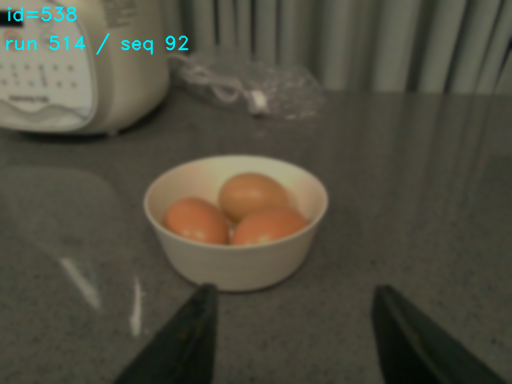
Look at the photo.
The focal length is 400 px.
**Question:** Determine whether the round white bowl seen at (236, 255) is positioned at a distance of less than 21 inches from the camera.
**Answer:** yes

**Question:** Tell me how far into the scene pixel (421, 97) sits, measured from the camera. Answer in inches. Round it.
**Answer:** 25

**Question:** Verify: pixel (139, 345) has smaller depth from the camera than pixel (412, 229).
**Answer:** yes

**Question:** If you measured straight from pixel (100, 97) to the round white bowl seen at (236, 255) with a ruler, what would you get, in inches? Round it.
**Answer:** 11

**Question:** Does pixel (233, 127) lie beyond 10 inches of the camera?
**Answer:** yes

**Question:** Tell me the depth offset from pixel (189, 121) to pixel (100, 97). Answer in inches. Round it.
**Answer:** -4

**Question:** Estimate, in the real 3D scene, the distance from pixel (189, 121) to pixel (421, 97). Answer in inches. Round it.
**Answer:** 14

